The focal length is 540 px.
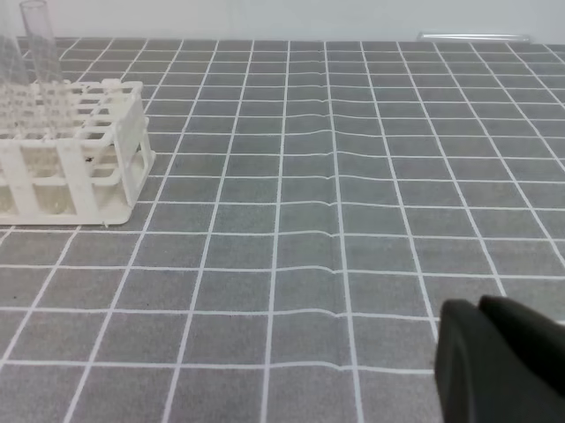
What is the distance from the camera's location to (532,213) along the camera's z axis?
39.7cm

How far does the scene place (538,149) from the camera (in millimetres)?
476

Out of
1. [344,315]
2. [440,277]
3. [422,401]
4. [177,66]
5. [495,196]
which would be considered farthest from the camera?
[177,66]

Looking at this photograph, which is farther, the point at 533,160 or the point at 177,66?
the point at 177,66

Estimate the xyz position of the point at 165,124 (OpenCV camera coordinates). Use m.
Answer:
(-0.104, -0.100, 0.523)

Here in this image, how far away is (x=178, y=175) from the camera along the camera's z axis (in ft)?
1.465

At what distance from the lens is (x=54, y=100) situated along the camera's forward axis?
0.385 metres

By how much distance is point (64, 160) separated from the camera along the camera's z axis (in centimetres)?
35.8

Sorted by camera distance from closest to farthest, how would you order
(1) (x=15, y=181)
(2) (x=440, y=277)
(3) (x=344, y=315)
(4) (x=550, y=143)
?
(3) (x=344, y=315) → (2) (x=440, y=277) → (1) (x=15, y=181) → (4) (x=550, y=143)

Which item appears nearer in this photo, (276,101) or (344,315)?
(344,315)

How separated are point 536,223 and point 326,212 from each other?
14.9cm

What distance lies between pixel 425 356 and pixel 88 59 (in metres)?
0.570

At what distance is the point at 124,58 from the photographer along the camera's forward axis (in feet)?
2.225

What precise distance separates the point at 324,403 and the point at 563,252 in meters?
0.205

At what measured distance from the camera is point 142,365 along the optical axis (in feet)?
0.949

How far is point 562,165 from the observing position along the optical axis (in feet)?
1.489

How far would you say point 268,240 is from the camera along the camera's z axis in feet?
1.229

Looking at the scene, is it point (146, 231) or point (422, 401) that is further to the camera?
point (146, 231)

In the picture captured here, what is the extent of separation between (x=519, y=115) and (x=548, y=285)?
25.5 centimetres

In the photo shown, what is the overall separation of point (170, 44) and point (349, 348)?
55.3cm

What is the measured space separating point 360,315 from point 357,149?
0.206 m

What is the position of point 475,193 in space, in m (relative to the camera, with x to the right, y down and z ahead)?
(0.157, -0.026, 0.420)

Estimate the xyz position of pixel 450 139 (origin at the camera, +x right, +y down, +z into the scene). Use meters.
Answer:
(0.162, -0.080, 0.493)
